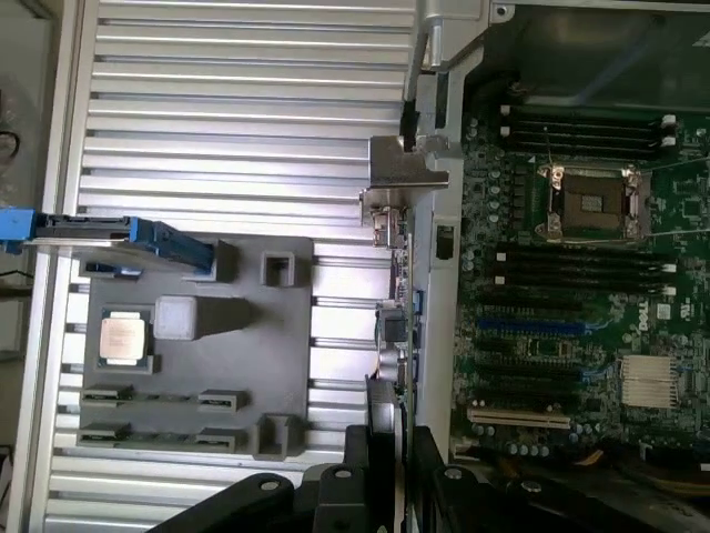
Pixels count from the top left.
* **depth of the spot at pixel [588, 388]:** 0.39 metres
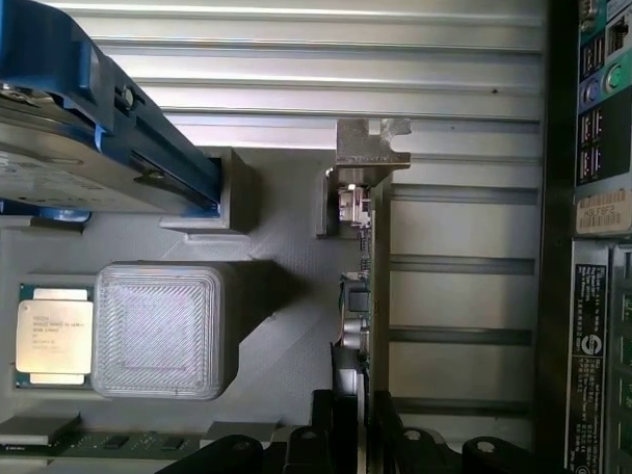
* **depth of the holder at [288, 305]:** 0.22 metres
